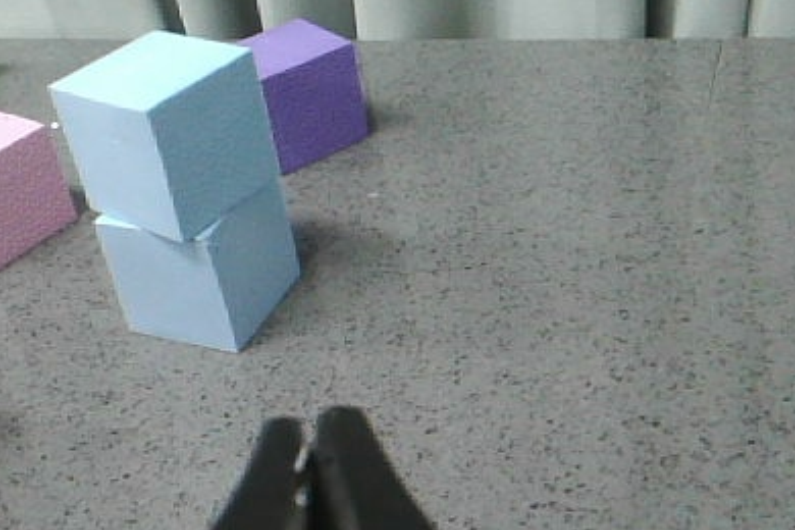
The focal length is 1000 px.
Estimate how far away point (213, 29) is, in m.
0.77
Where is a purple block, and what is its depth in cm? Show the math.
Pixel: (306, 64)
Edges: (290, 21), (331, 151)
Apparent span = √((331 - 290)² + (151 - 21)²) = 136 px
Real span ≈ 8.0 cm
Distance = focal length · real span / apparent span = 1000 · 8.0 / 136 = 58.8 cm
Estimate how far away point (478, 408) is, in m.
0.38
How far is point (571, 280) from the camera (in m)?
0.44
